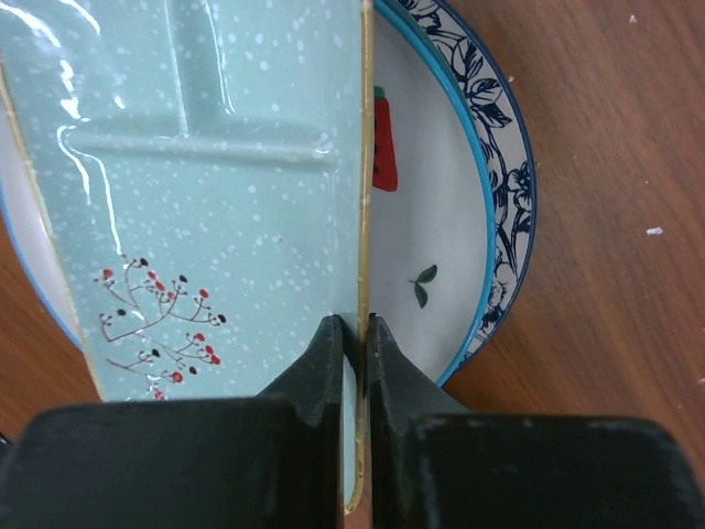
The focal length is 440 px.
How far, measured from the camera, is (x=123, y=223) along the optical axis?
169 mm

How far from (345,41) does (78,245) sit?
0.437ft

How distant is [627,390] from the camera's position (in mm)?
224

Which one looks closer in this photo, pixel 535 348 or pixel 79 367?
pixel 535 348

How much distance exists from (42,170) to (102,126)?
1.24 inches

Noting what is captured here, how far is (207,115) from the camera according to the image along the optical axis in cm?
14.4

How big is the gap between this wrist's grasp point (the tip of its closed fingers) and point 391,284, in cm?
3.1

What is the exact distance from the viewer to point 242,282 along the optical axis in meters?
0.168

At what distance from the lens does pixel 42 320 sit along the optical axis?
0.941 feet

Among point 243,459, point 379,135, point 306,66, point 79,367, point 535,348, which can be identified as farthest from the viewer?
point 79,367

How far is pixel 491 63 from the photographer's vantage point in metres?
0.150

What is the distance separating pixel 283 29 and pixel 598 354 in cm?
20.5

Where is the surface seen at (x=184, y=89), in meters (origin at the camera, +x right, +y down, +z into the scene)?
(-0.058, -0.060, 0.142)

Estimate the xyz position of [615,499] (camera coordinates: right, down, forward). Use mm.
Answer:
(18, 16, 30)

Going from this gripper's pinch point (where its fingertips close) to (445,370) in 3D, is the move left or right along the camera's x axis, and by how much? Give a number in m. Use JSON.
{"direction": "right", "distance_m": 0.035}

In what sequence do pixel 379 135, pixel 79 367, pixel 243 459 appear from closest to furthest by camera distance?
pixel 243 459 → pixel 379 135 → pixel 79 367

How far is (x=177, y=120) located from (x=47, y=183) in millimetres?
61

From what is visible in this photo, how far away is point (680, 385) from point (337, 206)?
0.202 m

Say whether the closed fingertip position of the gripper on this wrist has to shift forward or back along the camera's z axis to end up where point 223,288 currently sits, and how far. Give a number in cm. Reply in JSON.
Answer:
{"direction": "forward", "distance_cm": 2.2}

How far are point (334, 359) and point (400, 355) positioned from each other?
1.6 centimetres

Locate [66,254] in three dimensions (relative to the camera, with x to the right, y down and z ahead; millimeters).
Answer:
(-120, -7, 175)

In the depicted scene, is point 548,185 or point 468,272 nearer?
point 468,272

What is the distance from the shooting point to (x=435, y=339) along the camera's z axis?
0.173 metres

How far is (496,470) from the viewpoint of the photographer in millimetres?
31

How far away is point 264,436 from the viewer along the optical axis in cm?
3.4

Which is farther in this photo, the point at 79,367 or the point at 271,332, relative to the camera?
the point at 79,367

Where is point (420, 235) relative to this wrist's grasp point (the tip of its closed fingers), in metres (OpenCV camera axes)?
(0.023, -0.031, 0.013)
